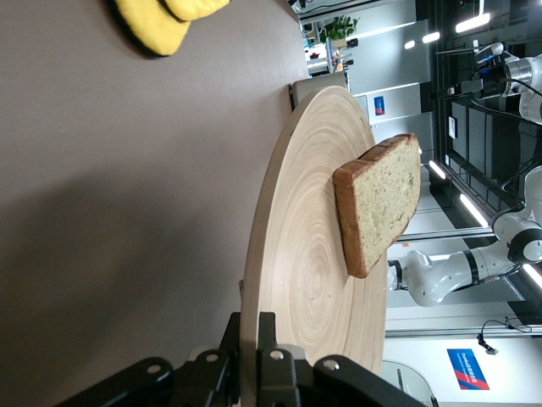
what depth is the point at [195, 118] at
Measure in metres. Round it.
Depth: 0.38m.

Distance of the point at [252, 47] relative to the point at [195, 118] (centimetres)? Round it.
About 36cm apart.

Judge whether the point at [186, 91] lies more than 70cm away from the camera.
No

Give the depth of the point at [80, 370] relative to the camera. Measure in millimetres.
The point at [80, 370] sits about 187mm away.

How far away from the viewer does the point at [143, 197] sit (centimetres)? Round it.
Depth: 27cm.

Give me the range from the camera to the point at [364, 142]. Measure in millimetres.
318mm or so.

